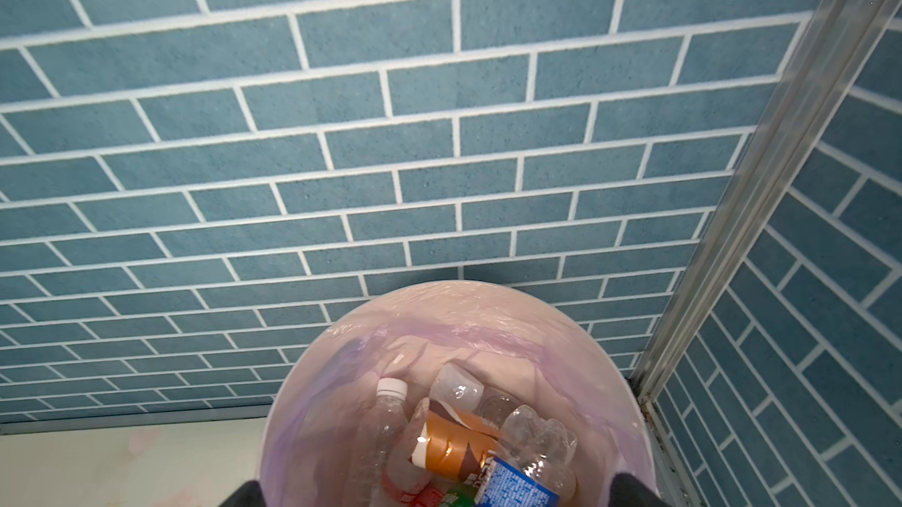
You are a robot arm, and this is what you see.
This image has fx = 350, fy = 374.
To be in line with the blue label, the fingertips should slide 6.3 centimetres to the right.
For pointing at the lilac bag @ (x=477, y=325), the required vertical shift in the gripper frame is down.
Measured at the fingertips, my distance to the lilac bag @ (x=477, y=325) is 27.3 centimetres.
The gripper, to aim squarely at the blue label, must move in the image down.
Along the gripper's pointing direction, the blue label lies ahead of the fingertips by 10.4 centimetres.
